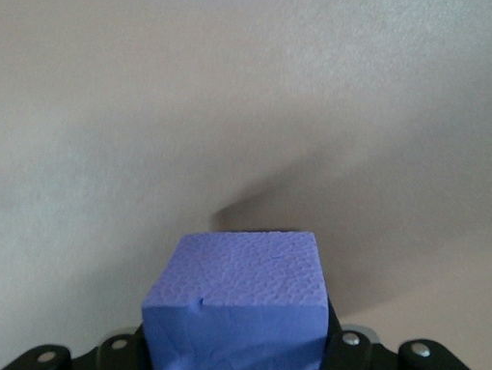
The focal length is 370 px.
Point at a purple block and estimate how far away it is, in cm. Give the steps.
Location: (234, 311)
Edge pixels: (143, 313), (327, 313)
Size in pixels = 327 − 143 = 184 px
Physical size ≈ 5.7 cm
Depth = focal length × physical size / size in pixels = 370 × 5.7 / 184 = 11.5 cm
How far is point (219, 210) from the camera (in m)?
0.18
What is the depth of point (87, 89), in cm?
17.4
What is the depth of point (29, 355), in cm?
10.3
